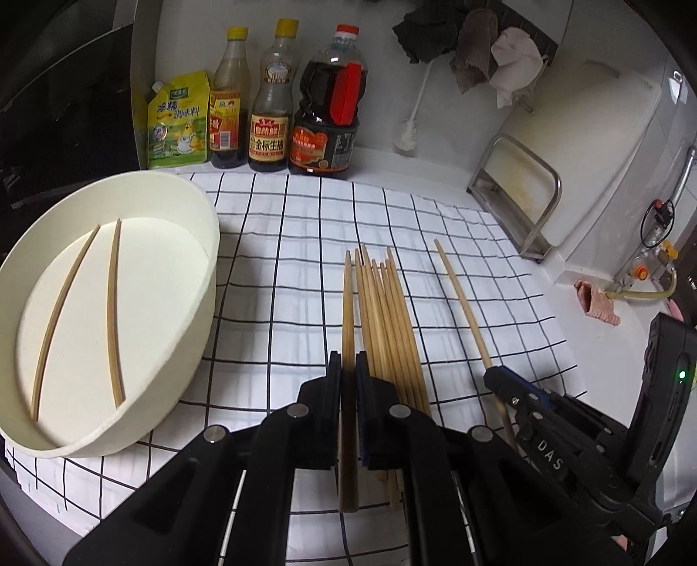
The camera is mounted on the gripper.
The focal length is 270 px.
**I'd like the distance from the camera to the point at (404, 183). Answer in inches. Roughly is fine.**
18 in or so.

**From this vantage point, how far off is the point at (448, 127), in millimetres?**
About 419 mm from the camera.

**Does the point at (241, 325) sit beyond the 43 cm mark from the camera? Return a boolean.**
False

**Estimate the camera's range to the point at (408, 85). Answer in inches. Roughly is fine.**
That's 14 in.

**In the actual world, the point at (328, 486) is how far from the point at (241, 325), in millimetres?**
Roughly 147 mm in a straight line.

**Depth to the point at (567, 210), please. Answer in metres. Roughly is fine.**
About 0.29 m.

